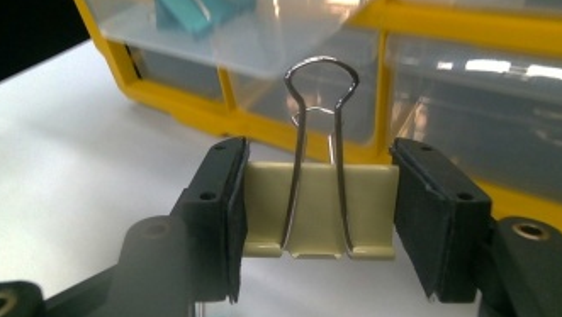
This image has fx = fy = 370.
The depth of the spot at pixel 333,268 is 205 mm.
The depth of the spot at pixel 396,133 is 220 mm.
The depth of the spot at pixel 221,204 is 70 mm.
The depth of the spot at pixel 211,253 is 72 mm.
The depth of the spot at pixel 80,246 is 239 mm.
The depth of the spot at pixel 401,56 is 175 mm.
